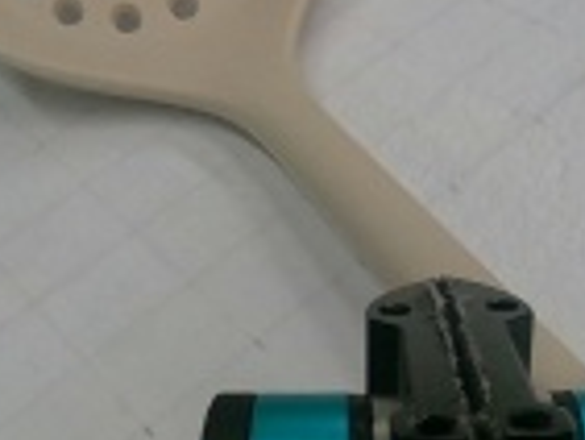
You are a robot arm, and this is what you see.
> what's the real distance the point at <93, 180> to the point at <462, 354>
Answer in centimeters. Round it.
Around 12 centimeters.
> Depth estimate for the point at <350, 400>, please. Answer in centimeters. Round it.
Around 8 centimeters.
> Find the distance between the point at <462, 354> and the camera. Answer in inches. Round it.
Around 3 inches.
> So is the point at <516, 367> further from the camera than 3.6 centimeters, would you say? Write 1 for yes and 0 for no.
1
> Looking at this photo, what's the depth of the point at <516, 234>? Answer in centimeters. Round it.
Around 16 centimeters.
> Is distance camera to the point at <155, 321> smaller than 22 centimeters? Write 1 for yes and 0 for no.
1
